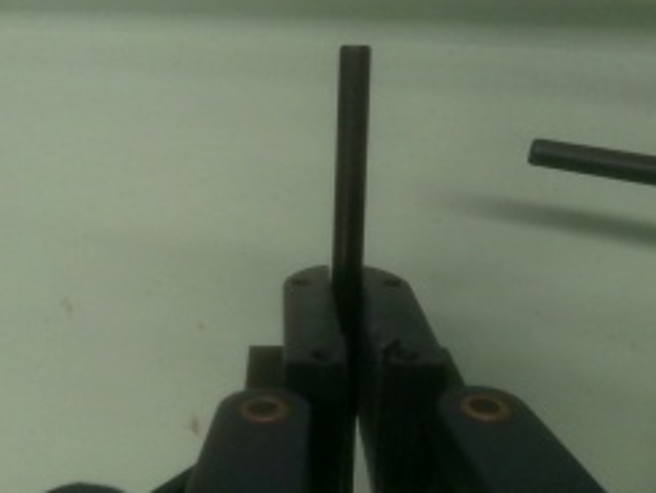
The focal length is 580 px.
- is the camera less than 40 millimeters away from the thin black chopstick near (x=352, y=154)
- No.
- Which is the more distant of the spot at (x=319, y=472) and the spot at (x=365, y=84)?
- The spot at (x=365, y=84).
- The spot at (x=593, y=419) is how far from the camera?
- About 122 millimeters.
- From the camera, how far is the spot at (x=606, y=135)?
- About 120 millimeters.
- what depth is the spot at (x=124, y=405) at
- About 148 millimeters.
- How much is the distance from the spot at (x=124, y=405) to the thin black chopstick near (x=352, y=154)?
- About 93 millimeters.
